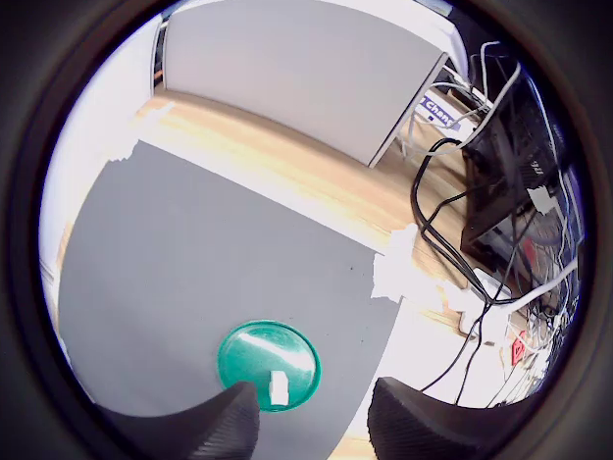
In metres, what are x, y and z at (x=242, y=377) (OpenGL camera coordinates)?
(-0.053, -0.120, -0.191)

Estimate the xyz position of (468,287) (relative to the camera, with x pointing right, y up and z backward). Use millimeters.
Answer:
(188, -66, -262)

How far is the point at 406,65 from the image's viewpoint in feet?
0.550

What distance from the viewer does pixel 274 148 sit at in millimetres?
291

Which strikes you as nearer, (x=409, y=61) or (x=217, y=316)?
(x=409, y=61)

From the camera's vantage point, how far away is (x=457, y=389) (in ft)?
0.695

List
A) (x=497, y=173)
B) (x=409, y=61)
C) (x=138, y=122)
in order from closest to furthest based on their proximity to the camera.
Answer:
(x=409, y=61) < (x=497, y=173) < (x=138, y=122)

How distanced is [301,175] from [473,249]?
22.3 centimetres

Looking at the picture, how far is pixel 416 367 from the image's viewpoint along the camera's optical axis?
22.1 cm

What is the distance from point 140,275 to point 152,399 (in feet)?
0.430

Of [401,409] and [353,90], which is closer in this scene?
[401,409]

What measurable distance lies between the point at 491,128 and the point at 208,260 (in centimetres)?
38.8

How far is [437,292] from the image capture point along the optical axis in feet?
0.855

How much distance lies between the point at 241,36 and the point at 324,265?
0.256 metres

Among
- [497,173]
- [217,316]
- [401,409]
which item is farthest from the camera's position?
[497,173]

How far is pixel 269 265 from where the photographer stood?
23.9cm

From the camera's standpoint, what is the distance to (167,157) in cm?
26.2

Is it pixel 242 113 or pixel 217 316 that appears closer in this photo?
pixel 217 316

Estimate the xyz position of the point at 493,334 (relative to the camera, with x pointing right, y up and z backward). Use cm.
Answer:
(23.9, -13.2, -23.6)

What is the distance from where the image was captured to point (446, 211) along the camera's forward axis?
0.309 metres

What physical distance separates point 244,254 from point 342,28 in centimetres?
22.5

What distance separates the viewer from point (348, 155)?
307mm

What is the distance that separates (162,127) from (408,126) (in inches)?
13.84
